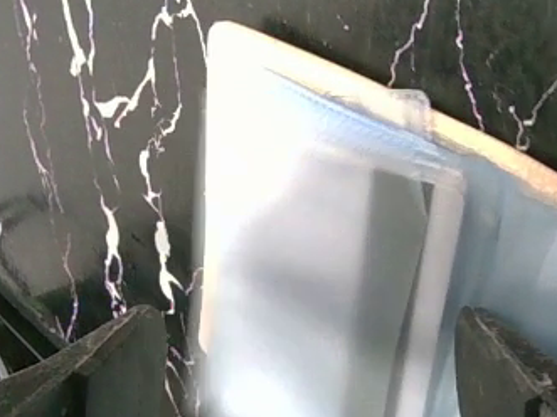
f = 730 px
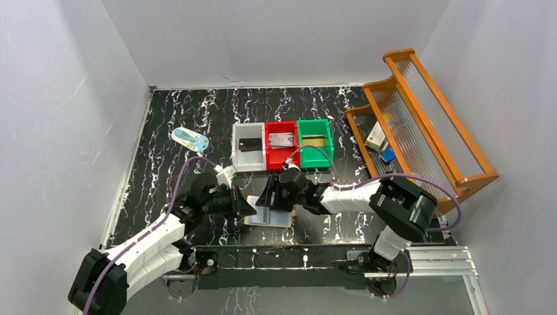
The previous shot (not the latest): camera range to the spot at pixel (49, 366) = 11.0 centimetres
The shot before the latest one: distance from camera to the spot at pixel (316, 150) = 16.1 centimetres
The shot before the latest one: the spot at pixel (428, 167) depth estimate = 14.2 centimetres
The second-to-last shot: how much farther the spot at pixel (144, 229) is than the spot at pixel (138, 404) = 11.8 centimetres
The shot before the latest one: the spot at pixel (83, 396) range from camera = 10.4 centimetres
